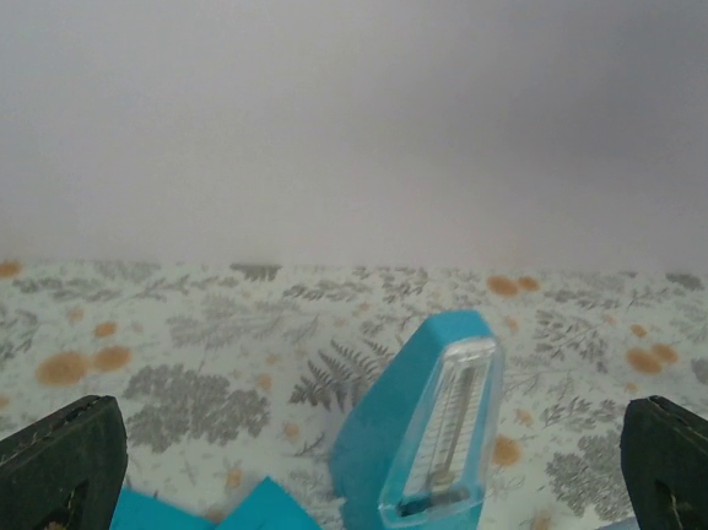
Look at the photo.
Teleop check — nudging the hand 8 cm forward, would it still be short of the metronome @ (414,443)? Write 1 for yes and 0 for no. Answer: 1
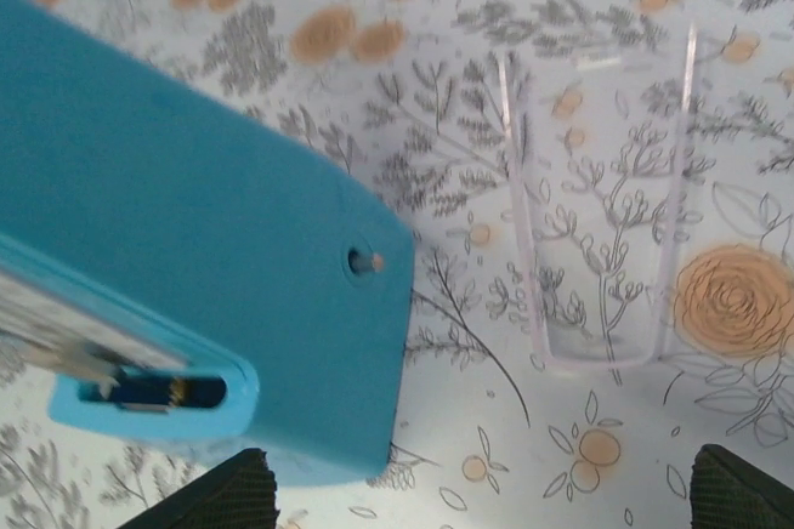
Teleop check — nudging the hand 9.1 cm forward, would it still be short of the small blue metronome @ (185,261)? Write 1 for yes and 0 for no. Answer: 0
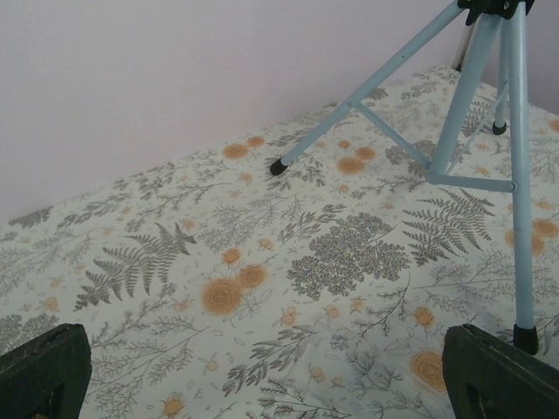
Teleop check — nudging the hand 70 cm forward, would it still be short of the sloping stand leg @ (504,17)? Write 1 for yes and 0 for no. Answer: 0
